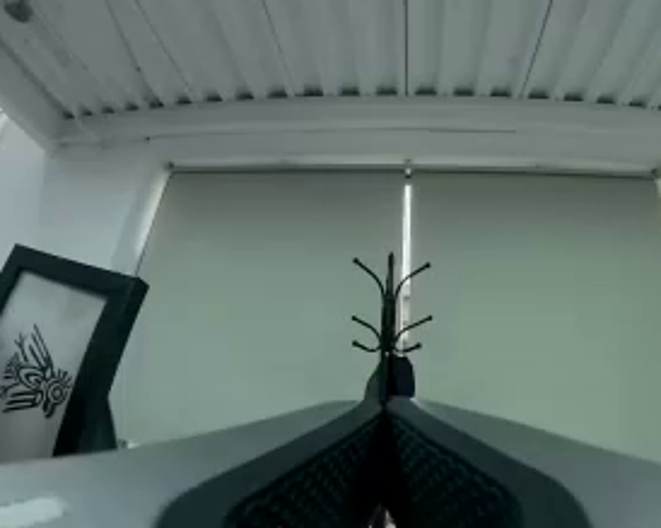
Q1. How far is the spot at pixel <382, 80> located from the coat stand @ <392, 297>?
a. 0.68 m
b. 0.34 m
c. 1.38 m
A1. c. 1.38 m

Q2. Give me the range from the camera to the coat stand @ <392, 297>.
a. 2.23 m
b. 1.45 m
c. 0.95 m
A2. b. 1.45 m

Q3. which is deeper the spot at pixel <370, 174> or the spot at pixel <170, 411>
a. the spot at pixel <170, 411>
b. the spot at pixel <370, 174>
A3. b. the spot at pixel <370, 174>

